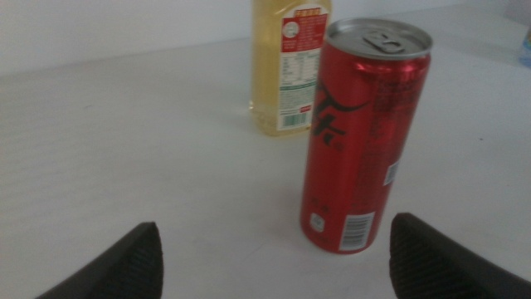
How far ahead along the tool axis is the can at (375, 54) from the TCP in centimetres? No need to be exact. Just the number.
8
What left-right and up-down translation of the end effector aligns it with the bottle at (290, 21), leaving depth alone in centimetres? No need to be exact. Just the number. Count right and down as positive.
+2, -6
how much further does the gripper need to advance to be level with the bottle at (290, 21)
Answer in centimetres. No need to be exact. Just the number.
22
I need to point straight at the can at (375, 54). How much left/right, how much up/down in centimetres? No need to be exact. Just the number. Use signs: + is right and down.
+5, -5
